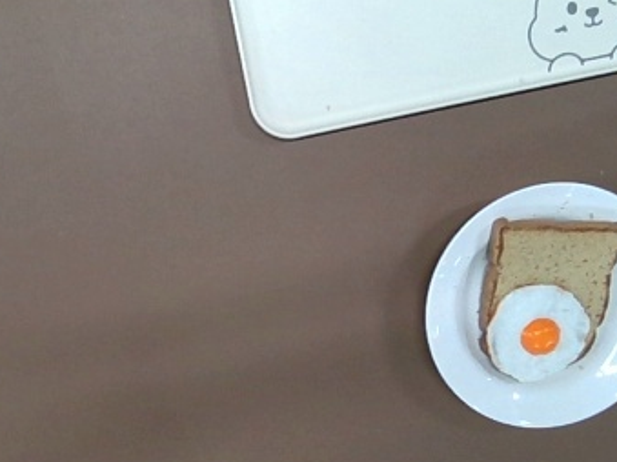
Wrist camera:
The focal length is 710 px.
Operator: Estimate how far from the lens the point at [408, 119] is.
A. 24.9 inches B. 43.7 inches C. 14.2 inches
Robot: A.
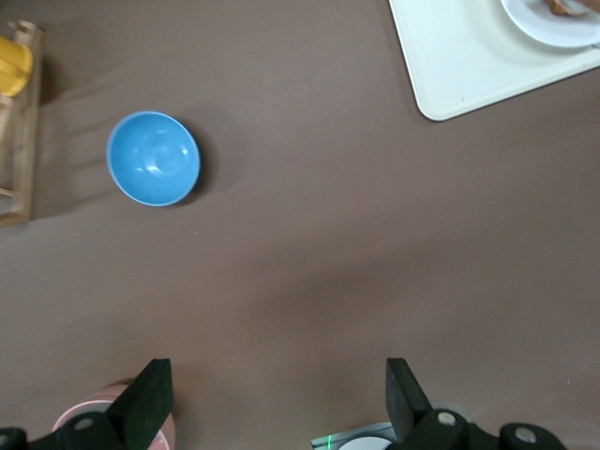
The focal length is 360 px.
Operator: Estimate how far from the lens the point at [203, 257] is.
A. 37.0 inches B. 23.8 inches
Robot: B.
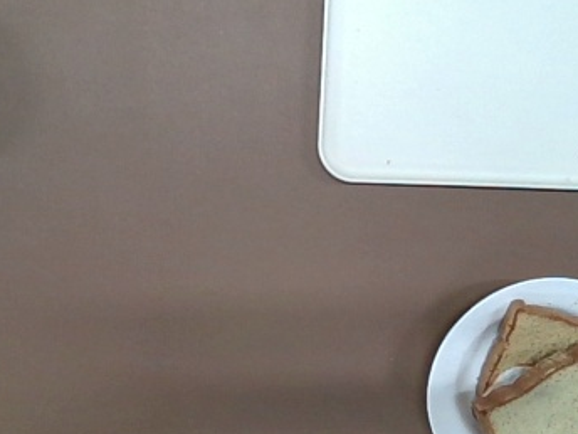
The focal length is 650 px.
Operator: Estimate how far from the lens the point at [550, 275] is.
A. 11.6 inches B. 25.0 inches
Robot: B.
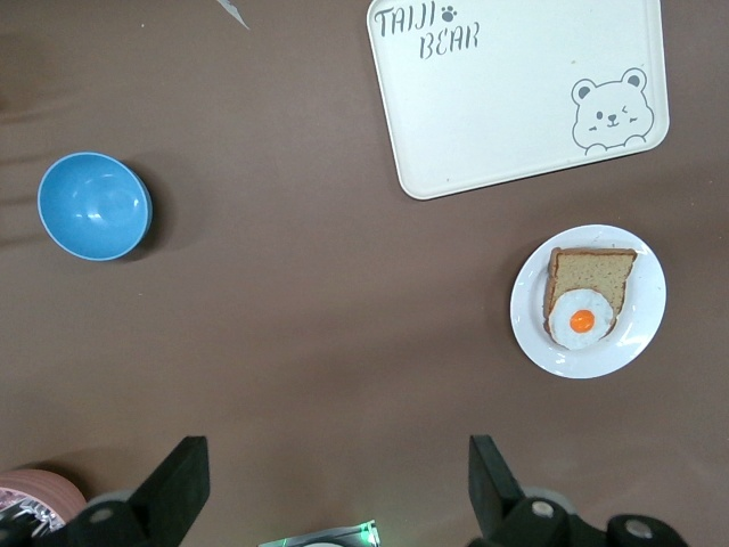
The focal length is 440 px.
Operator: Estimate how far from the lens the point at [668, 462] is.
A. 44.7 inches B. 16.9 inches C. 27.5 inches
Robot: C.
